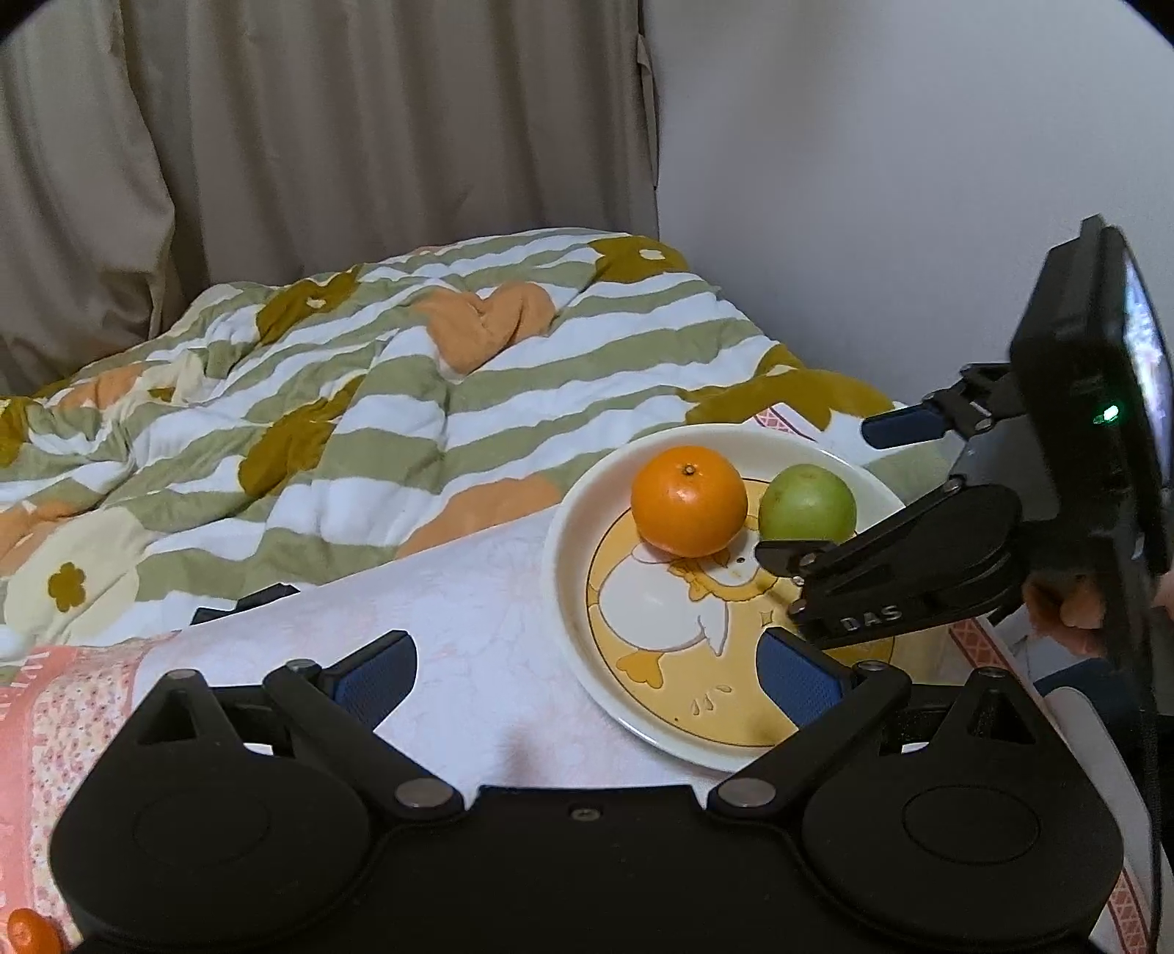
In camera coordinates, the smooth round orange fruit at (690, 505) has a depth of twenty-six centimetres.
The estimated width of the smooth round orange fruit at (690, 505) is six centimetres.
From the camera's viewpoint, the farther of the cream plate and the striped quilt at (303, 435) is the striped quilt.
